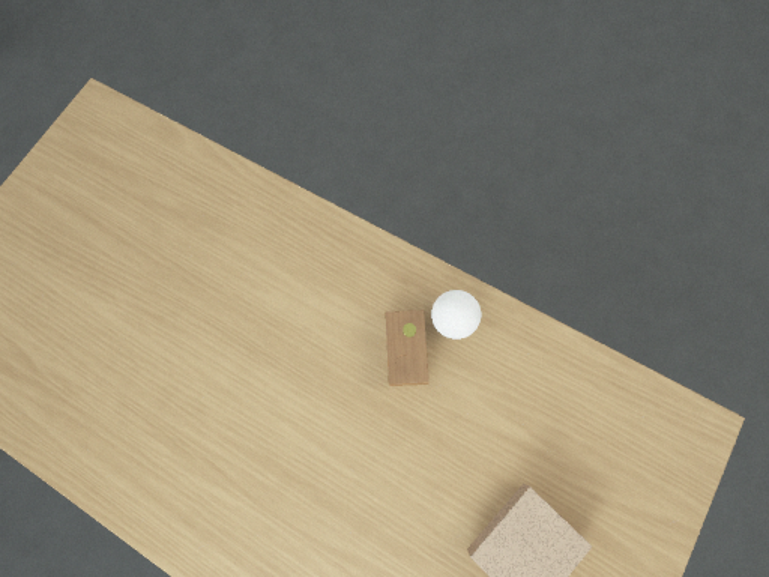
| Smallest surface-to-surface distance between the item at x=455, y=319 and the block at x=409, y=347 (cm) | 1 centimetre |
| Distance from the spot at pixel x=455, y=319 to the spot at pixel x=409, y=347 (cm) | 8 centimetres |
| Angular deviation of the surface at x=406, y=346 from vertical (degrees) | 89 deg |
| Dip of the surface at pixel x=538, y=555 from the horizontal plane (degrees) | 0 deg |
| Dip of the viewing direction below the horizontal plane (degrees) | 74 deg |
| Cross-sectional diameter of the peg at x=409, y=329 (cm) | 2 centimetres |
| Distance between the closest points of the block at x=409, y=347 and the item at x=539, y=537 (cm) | 19 centimetres |
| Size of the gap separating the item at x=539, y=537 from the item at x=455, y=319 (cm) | 22 centimetres |
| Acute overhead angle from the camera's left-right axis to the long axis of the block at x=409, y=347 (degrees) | 87 deg |
